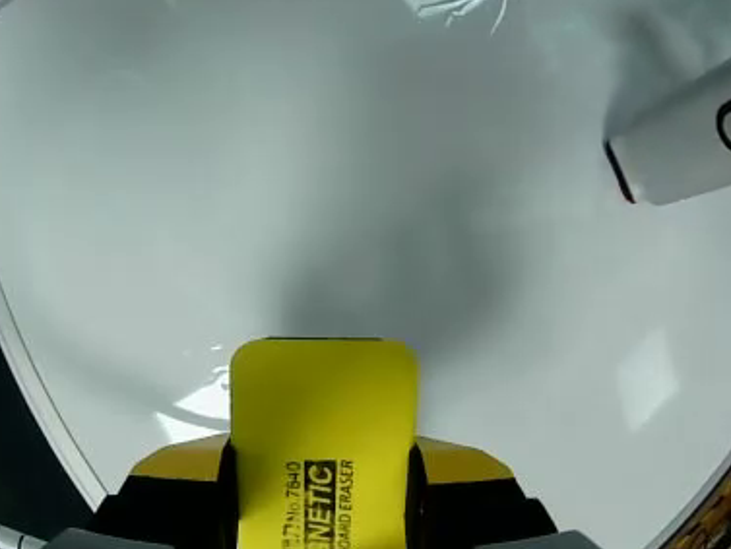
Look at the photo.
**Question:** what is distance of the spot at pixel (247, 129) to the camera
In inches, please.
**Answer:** 6.7 in

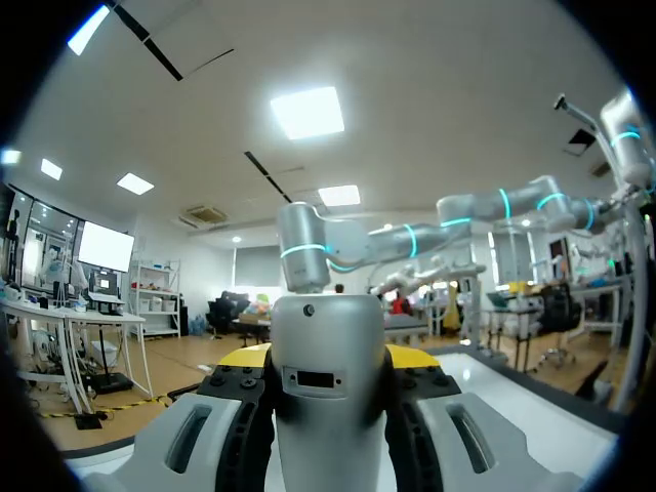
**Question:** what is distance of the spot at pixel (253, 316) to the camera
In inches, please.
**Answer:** 83.0 in

